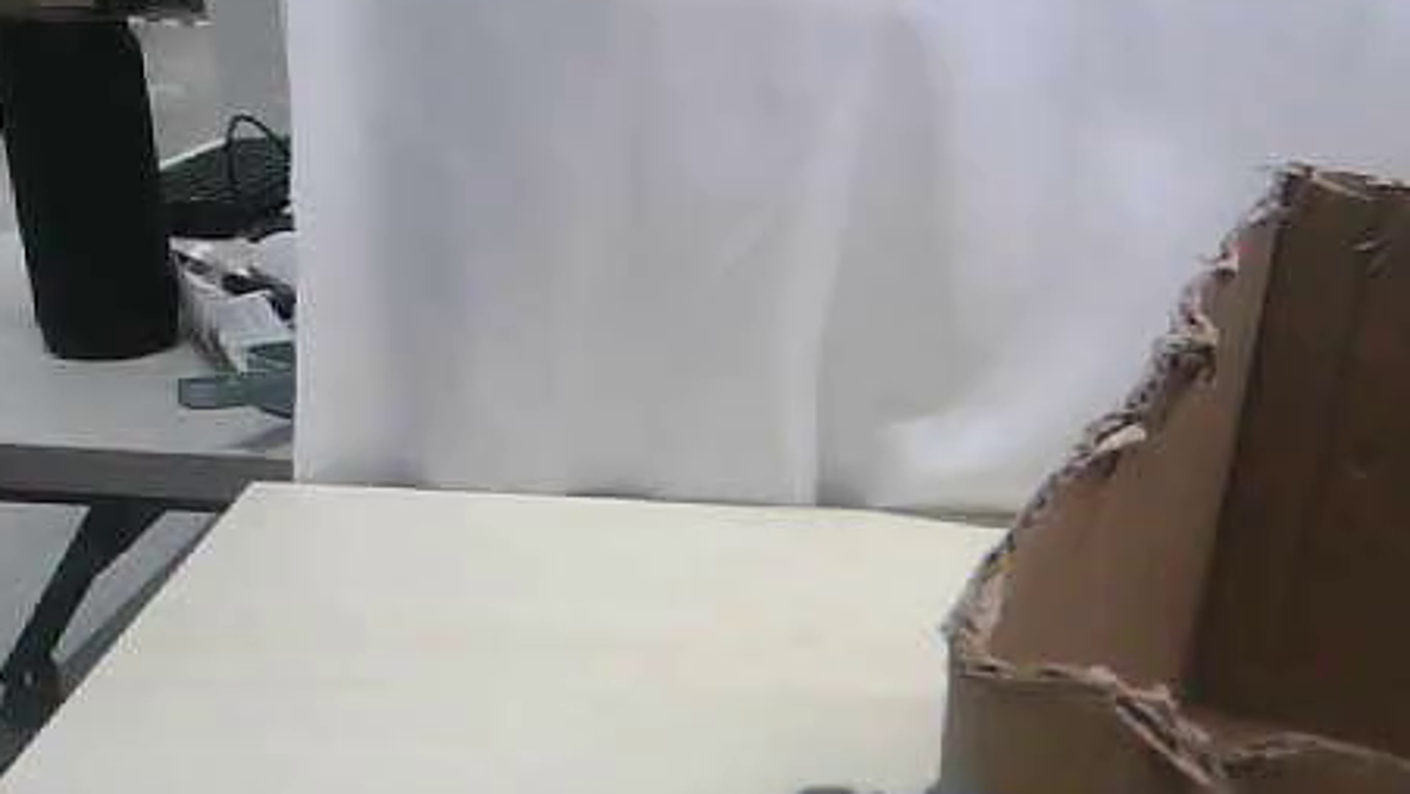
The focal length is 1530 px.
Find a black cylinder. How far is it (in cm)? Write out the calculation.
Location: (64, 79)
Opposite edges: (60, 23), (110, 357)
Apparent span = sqrt((110 - 60)^2 + (357 - 23)^2) = 338 px
Real span: about 18.2 cm
Distance = focal length * real span / apparent span = 1530 * 18.2 / 338 = 82.4 cm
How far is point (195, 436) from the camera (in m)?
0.795
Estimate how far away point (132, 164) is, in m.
0.870
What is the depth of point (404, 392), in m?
0.706
